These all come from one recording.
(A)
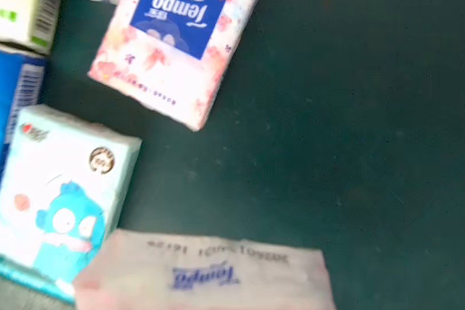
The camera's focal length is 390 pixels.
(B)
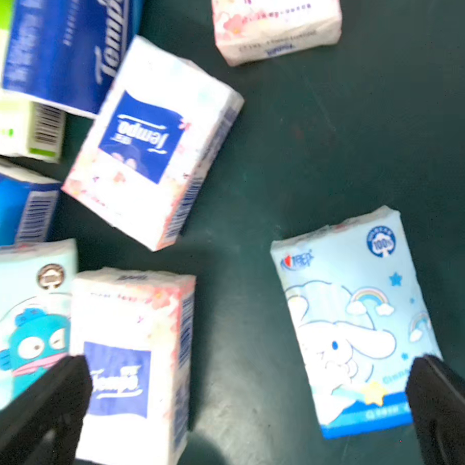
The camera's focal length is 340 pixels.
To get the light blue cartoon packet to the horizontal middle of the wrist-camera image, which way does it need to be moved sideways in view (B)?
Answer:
left
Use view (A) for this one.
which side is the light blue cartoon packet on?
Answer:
left
